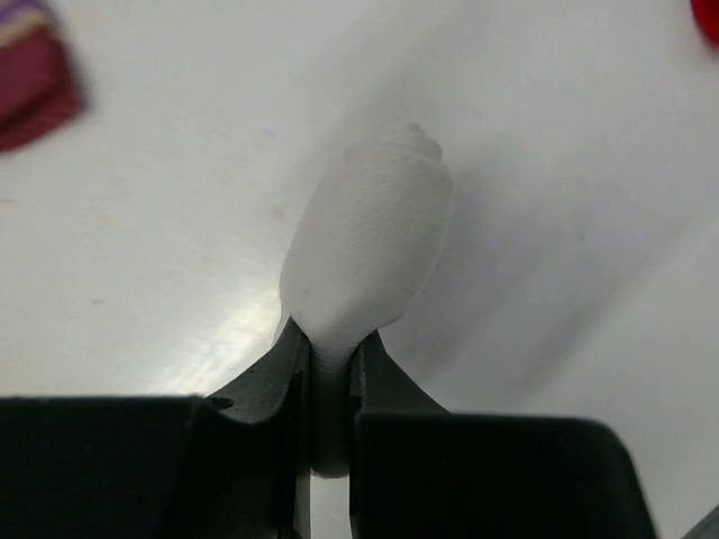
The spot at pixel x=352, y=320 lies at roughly 4 in from the camera.
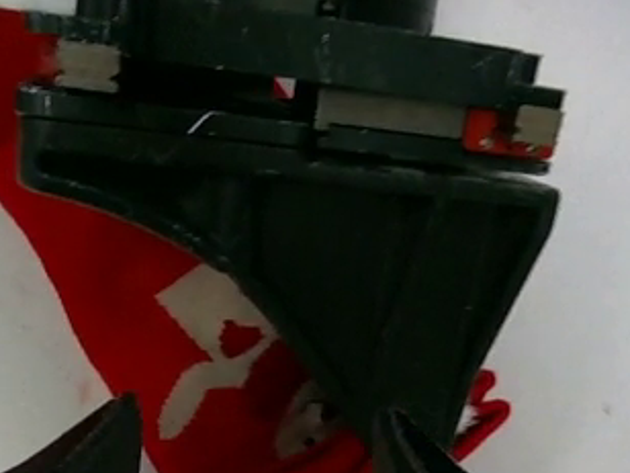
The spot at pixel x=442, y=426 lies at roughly 7 in from the camera.
